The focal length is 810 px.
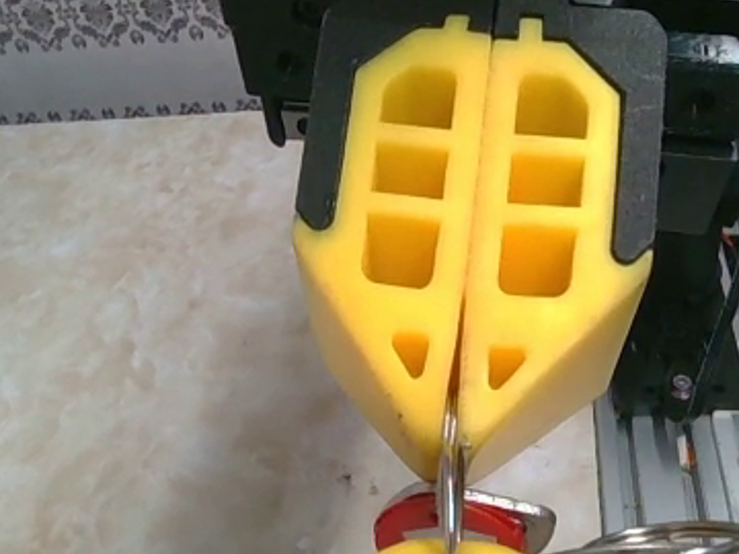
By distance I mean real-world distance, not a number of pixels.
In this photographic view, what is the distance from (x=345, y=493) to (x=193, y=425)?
0.344 ft

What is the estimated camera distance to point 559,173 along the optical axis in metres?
0.116

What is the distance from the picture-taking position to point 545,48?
12.1cm

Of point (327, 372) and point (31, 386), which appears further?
point (31, 386)

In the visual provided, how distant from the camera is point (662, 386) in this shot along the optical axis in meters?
0.413

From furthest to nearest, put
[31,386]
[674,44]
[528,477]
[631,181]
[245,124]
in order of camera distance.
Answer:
[245,124] → [31,386] → [528,477] → [674,44] → [631,181]

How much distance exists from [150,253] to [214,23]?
0.273 m

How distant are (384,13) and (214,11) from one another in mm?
674

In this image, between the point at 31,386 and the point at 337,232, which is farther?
the point at 31,386

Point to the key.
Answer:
(419,520)

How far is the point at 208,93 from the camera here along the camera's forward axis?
2.661ft

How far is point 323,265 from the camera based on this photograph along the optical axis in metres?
0.113

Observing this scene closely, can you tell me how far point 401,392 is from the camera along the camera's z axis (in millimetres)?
106

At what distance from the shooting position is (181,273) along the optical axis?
0.572m

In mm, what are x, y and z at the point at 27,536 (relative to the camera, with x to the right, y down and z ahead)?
(-175, 134, 429)

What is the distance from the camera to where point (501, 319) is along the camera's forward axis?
0.353ft

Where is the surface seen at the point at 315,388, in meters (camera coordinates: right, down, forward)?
(-0.031, 0.065, 0.471)

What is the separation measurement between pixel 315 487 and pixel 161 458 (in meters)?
0.092
